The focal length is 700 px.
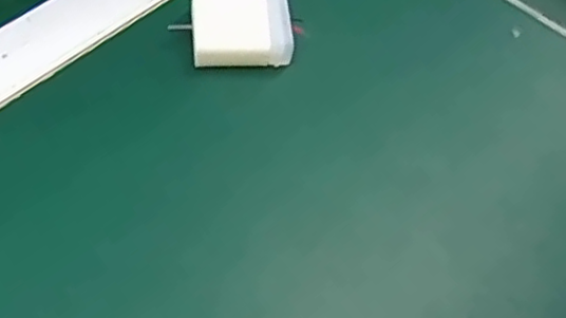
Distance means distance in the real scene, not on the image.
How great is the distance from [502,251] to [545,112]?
0.280ft

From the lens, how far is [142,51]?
336mm

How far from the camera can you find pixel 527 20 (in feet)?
1.28

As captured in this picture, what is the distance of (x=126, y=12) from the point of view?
1.166 ft

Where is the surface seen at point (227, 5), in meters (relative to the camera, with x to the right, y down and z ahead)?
(-0.028, -0.075, 0.345)

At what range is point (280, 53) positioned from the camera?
1.116 feet

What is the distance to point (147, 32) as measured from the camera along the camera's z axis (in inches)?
13.31

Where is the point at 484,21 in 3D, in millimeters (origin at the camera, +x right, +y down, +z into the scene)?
(105, -73, 388)

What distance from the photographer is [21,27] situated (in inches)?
13.43

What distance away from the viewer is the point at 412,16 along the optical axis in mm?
386

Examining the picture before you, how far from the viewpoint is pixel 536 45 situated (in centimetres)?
38.2

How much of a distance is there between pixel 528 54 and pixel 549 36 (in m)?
0.02

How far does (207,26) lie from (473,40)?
142 mm

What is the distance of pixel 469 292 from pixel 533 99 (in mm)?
114

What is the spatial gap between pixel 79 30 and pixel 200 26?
0.06 m

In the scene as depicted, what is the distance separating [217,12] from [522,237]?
0.17 metres

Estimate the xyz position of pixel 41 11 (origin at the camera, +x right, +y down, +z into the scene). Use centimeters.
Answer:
(-12.4, -7.6, 34.9)

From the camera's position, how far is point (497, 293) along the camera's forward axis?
298 millimetres
